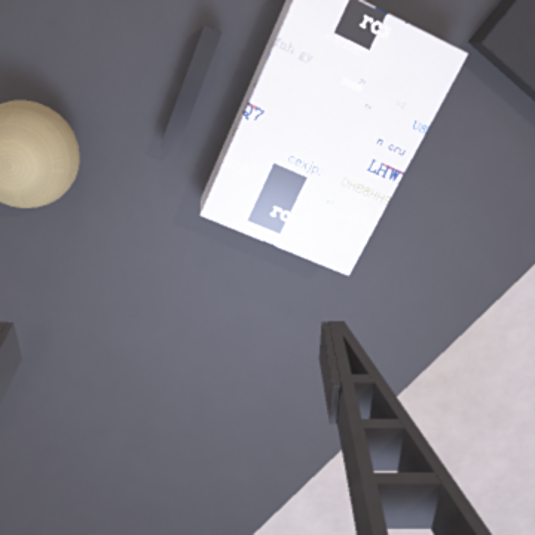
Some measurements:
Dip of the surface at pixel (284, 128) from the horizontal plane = 0°
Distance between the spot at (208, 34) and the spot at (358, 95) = 3.9 in
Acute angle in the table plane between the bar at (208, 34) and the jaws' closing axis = 67°
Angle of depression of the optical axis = 68°
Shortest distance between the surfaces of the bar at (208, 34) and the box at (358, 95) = 1.1 in
